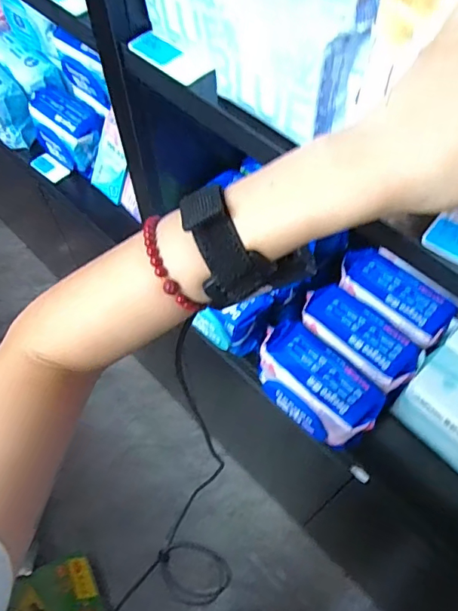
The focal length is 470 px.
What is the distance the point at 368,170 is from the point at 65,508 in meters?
1.394

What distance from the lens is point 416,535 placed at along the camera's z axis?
1142 mm

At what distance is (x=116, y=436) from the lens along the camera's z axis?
4.758ft

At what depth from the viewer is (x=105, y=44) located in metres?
0.464

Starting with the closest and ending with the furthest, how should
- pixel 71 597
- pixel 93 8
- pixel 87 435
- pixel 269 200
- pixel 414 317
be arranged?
pixel 269 200, pixel 93 8, pixel 414 317, pixel 71 597, pixel 87 435

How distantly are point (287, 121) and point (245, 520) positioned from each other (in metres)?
1.155

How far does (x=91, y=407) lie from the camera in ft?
4.772

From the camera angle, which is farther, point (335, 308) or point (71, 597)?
point (71, 597)

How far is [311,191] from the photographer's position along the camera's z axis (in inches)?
8.68

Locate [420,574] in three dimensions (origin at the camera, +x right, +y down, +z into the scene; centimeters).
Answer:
(47.9, 67.3, 112.2)

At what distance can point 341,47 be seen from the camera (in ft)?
1.005

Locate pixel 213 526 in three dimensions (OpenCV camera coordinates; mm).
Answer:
(-43, 605, 1233)

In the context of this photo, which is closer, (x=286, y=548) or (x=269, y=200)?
(x=269, y=200)

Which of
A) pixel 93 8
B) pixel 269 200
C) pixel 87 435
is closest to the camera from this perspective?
pixel 269 200

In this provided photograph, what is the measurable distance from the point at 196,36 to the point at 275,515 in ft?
3.889

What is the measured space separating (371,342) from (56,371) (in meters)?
0.482

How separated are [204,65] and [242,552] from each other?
45.93 inches

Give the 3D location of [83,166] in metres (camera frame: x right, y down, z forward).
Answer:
(-0.277, -0.261, 0.919)

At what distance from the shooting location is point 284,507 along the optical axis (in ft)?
4.195

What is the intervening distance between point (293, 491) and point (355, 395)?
2.620ft

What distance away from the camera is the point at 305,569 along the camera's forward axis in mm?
1178

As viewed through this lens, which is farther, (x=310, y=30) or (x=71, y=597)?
(x=71, y=597)

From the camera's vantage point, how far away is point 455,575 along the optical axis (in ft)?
3.589
